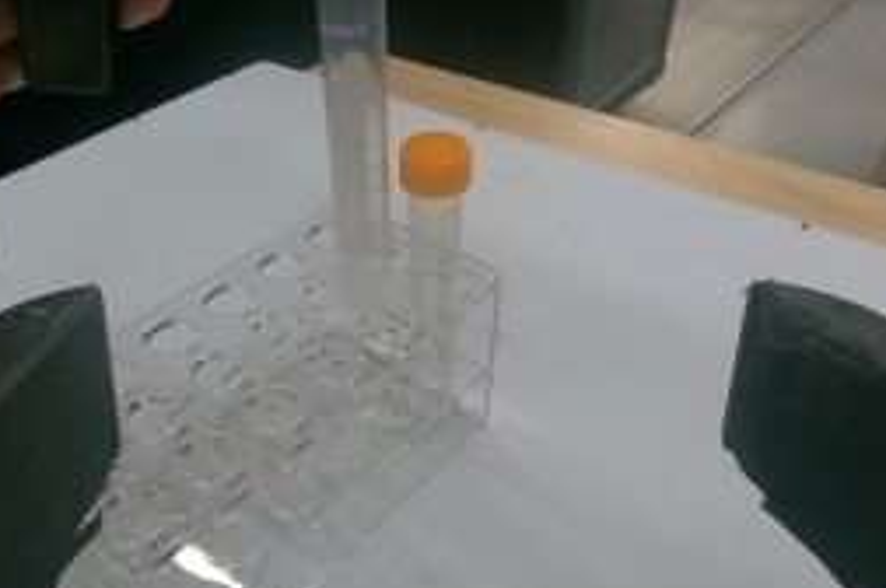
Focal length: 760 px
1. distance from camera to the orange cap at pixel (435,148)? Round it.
I'd say 9 inches.
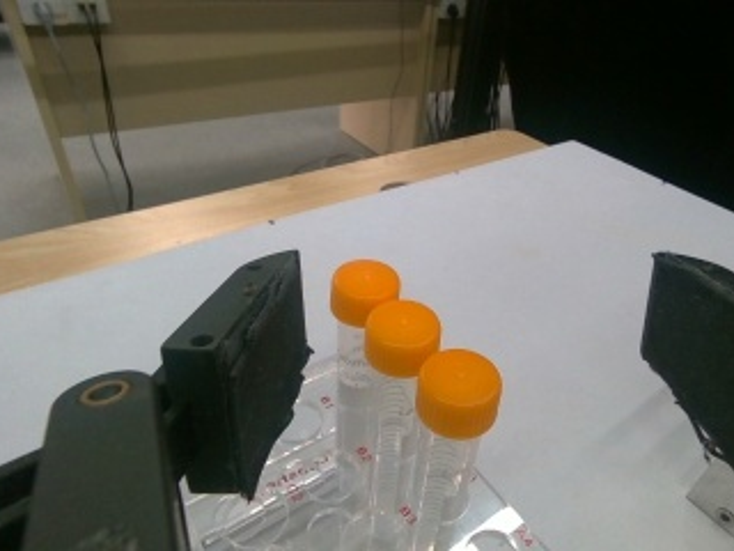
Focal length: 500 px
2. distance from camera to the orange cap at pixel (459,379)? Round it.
I'd say 5 inches.
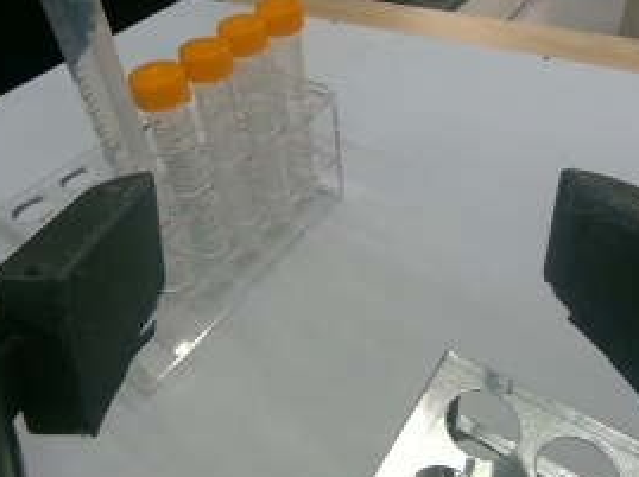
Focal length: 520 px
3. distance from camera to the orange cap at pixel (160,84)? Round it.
I'd say 7 inches.
